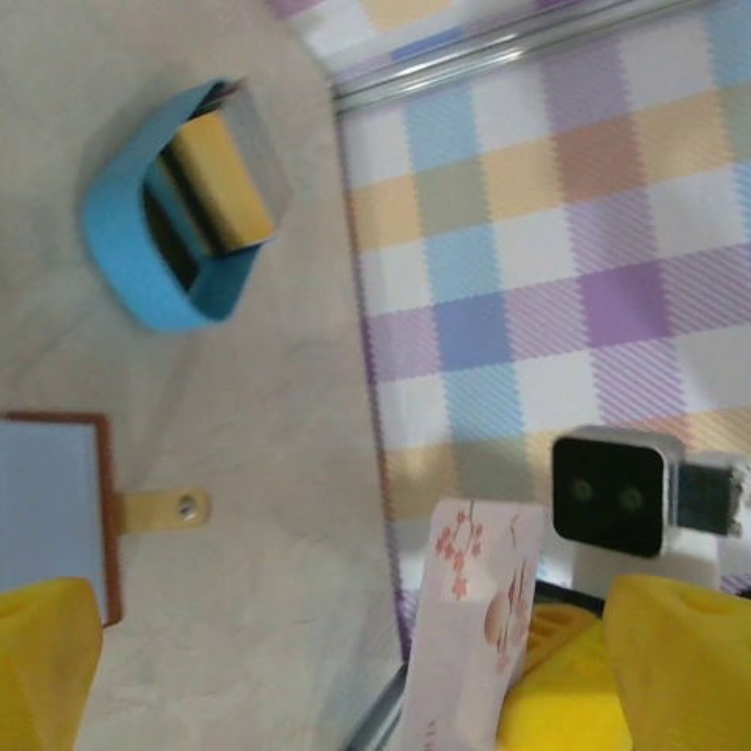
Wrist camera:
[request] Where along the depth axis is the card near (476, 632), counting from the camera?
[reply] 0.145m
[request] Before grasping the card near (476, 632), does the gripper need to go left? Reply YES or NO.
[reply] NO
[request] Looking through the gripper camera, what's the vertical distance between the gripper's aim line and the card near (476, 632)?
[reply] down: 0.045m
